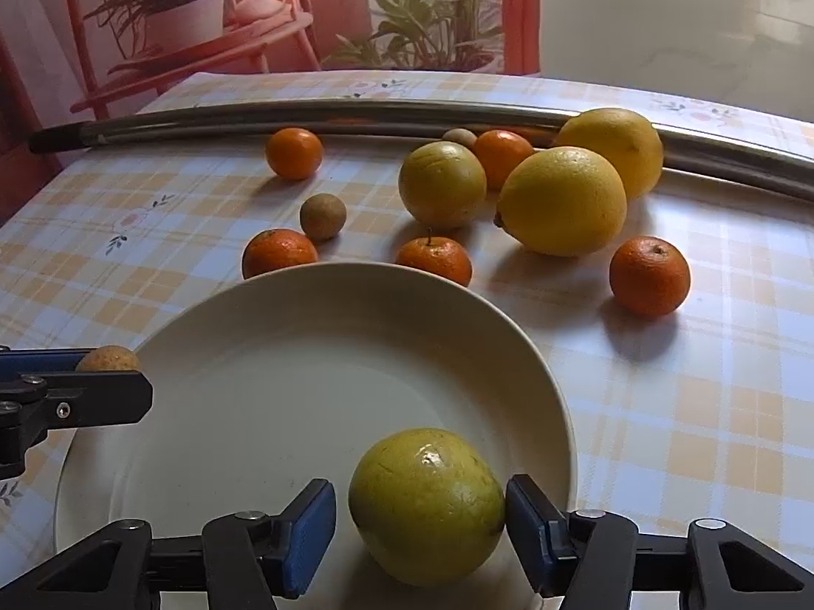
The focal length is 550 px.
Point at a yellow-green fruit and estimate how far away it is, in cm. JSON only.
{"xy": [425, 498], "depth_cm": 13.1}
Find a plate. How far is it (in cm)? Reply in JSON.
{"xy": [278, 379], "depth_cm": 23.8}
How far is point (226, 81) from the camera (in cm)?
55.4
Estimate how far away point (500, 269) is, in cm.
27.3
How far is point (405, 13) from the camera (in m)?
0.919
